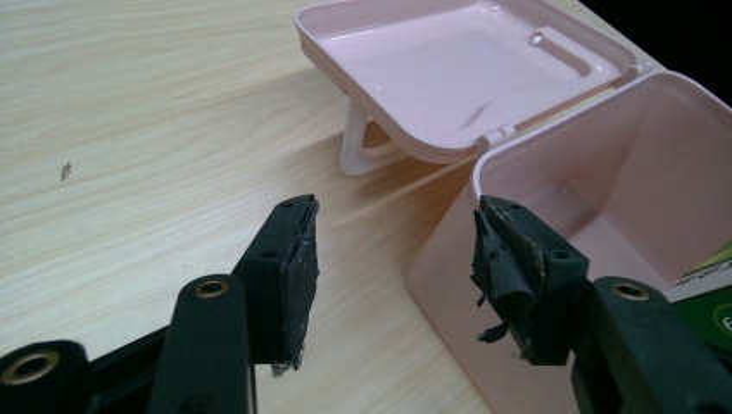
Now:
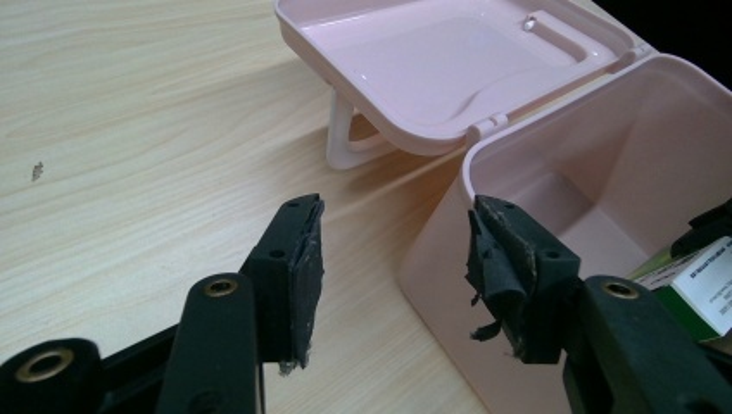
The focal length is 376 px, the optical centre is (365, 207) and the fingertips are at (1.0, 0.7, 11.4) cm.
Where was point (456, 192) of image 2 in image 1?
[466, 196]
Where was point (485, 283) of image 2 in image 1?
[493, 284]
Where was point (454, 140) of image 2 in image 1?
[464, 149]
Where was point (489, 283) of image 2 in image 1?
[496, 284]
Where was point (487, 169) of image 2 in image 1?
[496, 177]
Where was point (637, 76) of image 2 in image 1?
[640, 91]
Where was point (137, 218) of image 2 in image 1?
[159, 217]
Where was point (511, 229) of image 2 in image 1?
[518, 230]
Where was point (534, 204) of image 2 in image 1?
[540, 210]
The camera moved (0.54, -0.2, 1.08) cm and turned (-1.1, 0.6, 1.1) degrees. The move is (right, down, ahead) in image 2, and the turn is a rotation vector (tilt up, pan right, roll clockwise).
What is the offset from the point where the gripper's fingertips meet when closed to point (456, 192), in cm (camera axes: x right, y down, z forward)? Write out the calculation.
Same point in image 1: (466, 196)
Lens distortion: small
Without the rotation = (466, 196) rotated by (1.1, -0.6, -1.1) degrees = (462, 187)
Parallax in x = 462 - 456 = 6 px, too small to triangulate
Depth by eye ~ 16.7 cm
Right of the camera = (x - centre x) * depth / focal length = (456 - 365) * 16.7 / 376 = 4.0 cm
Down from the camera = (y - centre y) * depth / focal length = (192 - 207) * 16.7 / 376 = -0.7 cm
From the fingertips = (right, down, depth) - fingertips = (4.0, -0.7, 16.7) - (1.0, 0.7, 11.4) = (3.0, -1.4, 5.3) cm
Would closing now pinch that exact spot? no
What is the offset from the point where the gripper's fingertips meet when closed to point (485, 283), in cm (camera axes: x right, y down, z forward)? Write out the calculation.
Same point in image 1: (493, 284)
Lens distortion: small
Without the rotation = (493, 284) rotated by (1.1, -0.6, -1.1) degrees = (490, 274)
Parallax in y = 274 - 283 = -9 px, too small to triangulate
Depth by eye ~ 8.5 cm
Right of the camera = (x - centre x) * depth / focal length = (485 - 365) * 8.5 / 376 = 2.7 cm
Down from the camera = (y - centre y) * depth / focal length = (283 - 207) * 8.5 / 376 = 1.7 cm
From the fingertips = (right, down, depth) - fingertips = (2.7, 1.7, 8.5) - (1.0, 0.7, 11.4) = (1.7, 1.0, -2.9) cm
Would closing now pinch that exact spot? maybe
